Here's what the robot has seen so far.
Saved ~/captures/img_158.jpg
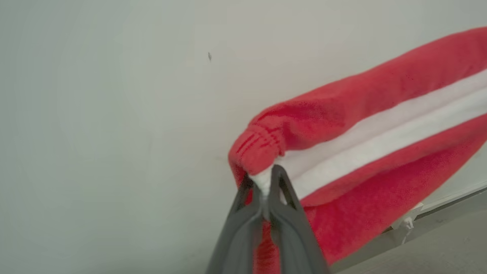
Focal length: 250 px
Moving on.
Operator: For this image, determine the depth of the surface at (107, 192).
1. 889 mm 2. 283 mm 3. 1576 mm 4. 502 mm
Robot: 2
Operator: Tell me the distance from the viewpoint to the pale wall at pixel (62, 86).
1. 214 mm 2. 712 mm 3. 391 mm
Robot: 1
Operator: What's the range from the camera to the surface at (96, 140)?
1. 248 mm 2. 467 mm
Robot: 1
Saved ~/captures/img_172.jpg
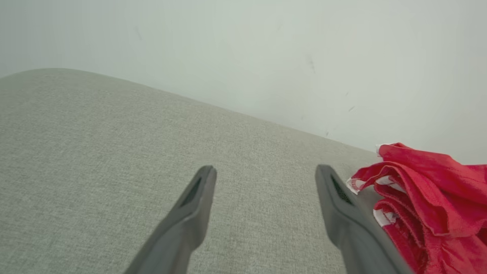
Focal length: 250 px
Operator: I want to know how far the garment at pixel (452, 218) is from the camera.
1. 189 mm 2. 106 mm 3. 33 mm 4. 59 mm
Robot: 1
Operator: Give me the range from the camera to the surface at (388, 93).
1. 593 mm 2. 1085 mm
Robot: 1
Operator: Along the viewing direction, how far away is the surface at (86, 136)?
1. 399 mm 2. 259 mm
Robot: 2
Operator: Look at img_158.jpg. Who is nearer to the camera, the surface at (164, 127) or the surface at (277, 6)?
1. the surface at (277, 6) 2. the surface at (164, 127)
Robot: 1
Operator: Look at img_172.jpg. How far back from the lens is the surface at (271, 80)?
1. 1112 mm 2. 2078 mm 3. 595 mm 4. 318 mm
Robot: 3
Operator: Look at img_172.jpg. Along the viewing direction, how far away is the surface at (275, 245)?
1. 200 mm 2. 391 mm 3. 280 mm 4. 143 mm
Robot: 1
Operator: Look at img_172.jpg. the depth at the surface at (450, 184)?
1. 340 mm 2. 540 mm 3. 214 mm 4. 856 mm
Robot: 3
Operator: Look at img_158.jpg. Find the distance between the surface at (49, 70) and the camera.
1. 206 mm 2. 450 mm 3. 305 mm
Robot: 1
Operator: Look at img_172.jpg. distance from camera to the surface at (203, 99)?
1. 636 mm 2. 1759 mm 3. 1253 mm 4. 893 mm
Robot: 1
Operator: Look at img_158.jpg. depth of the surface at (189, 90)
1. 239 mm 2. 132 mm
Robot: 1
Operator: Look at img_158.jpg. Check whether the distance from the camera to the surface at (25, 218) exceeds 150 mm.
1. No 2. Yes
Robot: 2
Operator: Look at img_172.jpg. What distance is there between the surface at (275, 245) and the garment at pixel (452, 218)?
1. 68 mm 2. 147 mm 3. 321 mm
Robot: 2
